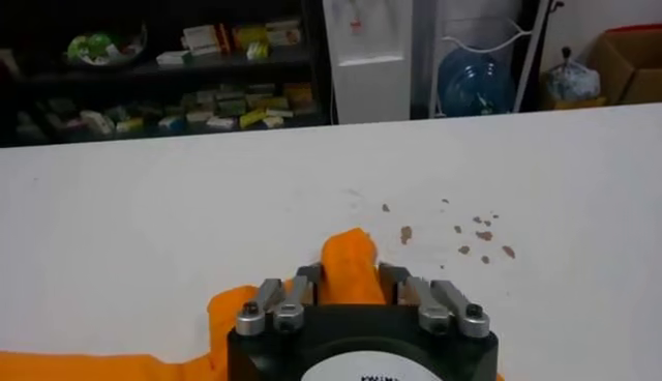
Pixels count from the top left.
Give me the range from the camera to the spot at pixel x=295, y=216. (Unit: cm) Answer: 27.8 cm
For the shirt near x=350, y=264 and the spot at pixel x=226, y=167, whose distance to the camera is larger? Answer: the spot at pixel x=226, y=167
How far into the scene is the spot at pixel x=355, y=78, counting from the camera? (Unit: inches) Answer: 51.6 in
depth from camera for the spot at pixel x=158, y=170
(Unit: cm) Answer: 34.9 cm
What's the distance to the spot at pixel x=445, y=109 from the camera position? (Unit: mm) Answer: 1409 mm
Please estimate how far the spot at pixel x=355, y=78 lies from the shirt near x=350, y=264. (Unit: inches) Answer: 46.5 in
